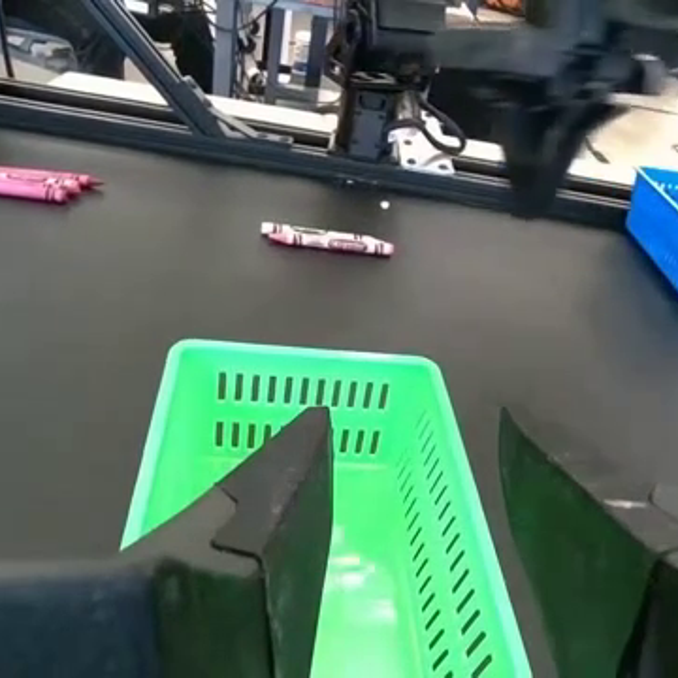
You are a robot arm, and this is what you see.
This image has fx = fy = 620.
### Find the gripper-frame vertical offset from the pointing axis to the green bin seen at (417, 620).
Down: 120 mm

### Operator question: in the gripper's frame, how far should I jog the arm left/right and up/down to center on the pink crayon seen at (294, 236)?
Left: 58 mm, down: 31 mm

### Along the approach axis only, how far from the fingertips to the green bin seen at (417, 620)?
Roughly 79 mm

